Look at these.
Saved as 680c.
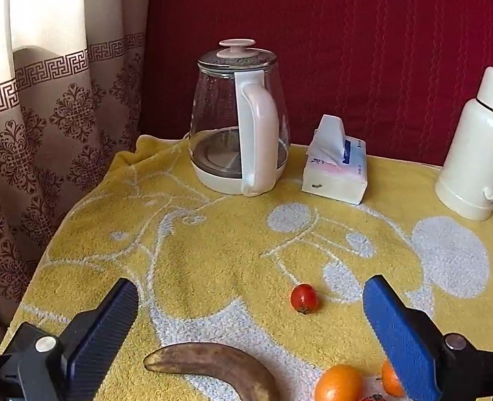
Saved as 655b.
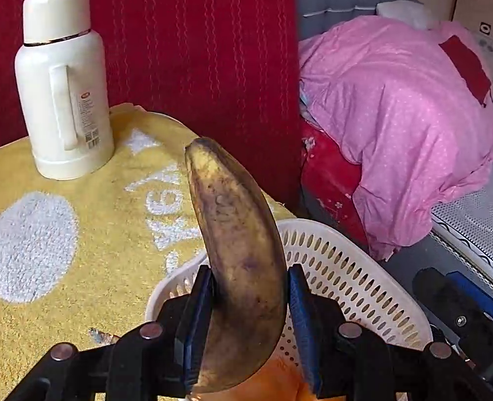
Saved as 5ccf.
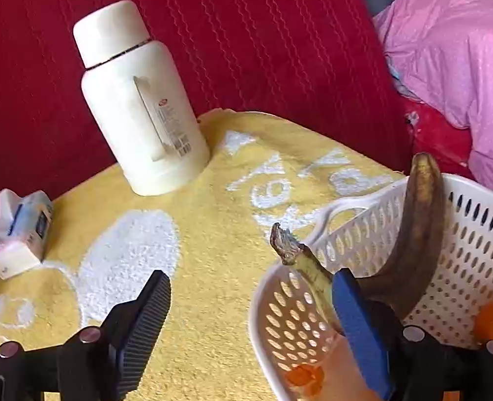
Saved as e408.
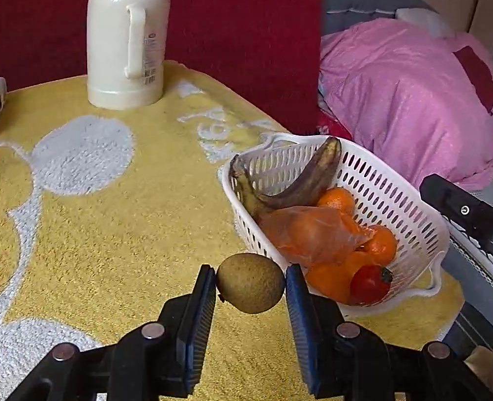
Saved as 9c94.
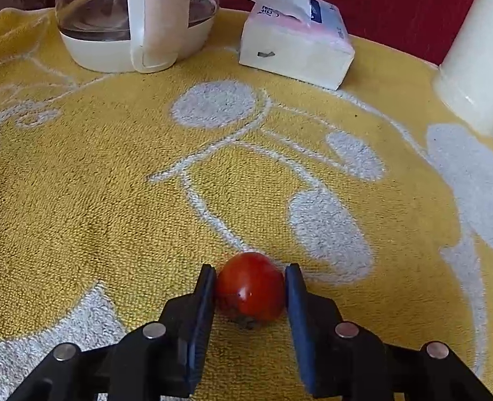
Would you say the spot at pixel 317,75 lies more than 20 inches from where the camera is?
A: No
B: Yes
A: No
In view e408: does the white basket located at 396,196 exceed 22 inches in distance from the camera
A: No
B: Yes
A: No
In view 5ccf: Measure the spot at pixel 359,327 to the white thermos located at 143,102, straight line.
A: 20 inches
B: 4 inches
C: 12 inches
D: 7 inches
C: 12 inches
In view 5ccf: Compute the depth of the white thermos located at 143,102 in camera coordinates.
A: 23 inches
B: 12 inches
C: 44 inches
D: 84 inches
B: 12 inches
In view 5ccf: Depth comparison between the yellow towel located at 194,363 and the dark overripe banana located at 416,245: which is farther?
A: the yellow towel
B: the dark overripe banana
A: the yellow towel
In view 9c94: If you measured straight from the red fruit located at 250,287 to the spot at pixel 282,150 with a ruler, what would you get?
4 inches.
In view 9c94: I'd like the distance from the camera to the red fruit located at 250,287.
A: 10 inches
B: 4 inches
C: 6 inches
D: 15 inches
B: 4 inches
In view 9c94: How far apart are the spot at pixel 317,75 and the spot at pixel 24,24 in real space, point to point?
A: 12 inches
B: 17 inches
A: 12 inches
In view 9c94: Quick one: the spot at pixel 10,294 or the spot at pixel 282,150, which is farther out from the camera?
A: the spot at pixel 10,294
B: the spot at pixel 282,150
B: the spot at pixel 282,150
